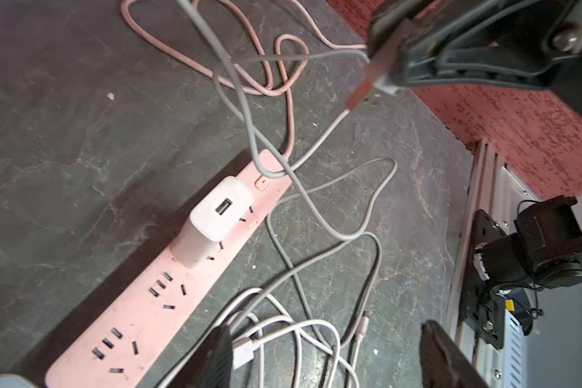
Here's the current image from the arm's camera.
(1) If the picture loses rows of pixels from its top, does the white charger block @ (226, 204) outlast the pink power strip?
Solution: no
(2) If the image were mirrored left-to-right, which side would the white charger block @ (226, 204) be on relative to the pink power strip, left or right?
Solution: left
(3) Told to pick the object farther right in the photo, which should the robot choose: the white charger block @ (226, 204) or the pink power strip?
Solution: the white charger block
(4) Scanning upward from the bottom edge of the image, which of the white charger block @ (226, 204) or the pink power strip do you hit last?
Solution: the white charger block
